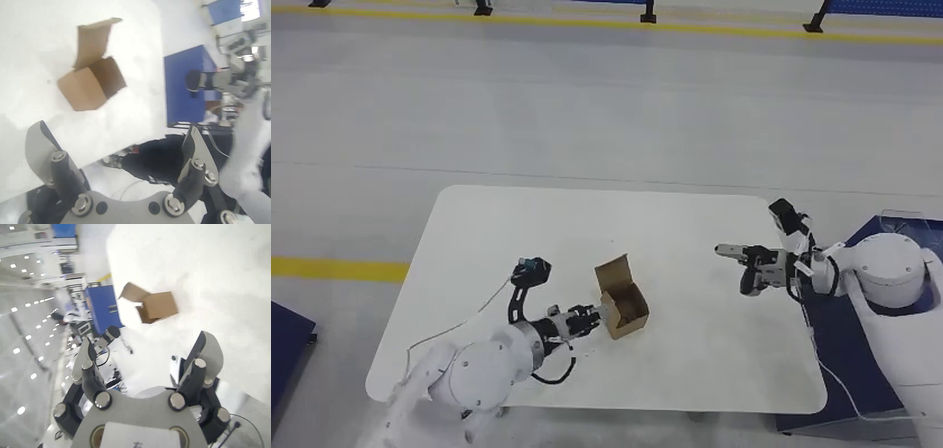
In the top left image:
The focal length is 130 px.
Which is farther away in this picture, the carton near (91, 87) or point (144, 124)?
point (144, 124)
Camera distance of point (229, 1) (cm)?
approximately 351.1 centimetres
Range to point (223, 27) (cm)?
approximately 458.6 centimetres
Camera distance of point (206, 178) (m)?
approximately 0.076 metres
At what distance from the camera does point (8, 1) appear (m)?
approximately 0.200 metres
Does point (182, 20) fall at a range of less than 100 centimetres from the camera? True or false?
false
